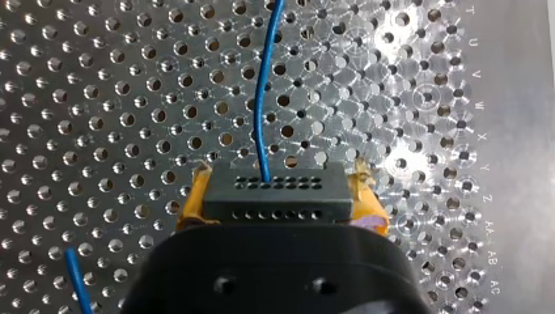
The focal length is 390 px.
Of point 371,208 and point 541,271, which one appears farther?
point 541,271

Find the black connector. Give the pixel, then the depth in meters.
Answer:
(275, 190), 0.112 meters

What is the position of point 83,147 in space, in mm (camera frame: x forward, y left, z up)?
(252, 124, 9)

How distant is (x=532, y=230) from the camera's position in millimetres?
257

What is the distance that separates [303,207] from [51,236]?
0.216 meters

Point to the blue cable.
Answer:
(262, 98)

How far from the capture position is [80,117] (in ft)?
0.824

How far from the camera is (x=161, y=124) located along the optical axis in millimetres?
251

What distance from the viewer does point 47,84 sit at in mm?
250

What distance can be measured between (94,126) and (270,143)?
113mm

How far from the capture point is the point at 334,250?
0.257ft

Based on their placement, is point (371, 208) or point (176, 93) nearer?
point (371, 208)

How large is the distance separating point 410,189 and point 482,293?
0.085m

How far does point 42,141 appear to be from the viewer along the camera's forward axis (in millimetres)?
252

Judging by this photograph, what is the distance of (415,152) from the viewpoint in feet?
0.832

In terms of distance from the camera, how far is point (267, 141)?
253mm

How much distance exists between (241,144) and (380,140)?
0.090 m

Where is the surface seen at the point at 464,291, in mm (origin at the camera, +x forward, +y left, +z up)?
(259, -124, -85)
